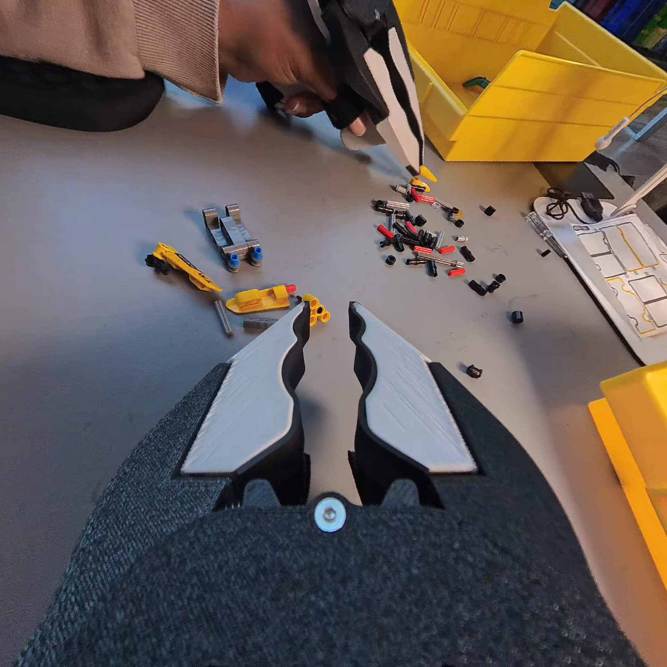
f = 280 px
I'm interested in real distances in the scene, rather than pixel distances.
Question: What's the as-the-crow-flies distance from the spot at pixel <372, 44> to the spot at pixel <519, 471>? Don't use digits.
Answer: Thirty-one centimetres

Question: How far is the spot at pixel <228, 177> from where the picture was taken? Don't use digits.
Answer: Twenty-three centimetres

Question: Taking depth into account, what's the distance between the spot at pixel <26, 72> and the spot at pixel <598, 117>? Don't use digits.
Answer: Fifty-six centimetres

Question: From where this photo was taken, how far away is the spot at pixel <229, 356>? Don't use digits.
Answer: Sixteen centimetres

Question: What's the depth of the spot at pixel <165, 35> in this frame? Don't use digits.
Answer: Twenty-one centimetres

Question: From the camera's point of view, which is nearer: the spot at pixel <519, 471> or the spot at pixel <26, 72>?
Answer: The spot at pixel <519, 471>

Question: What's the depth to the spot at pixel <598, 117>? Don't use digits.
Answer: Thirty-four centimetres

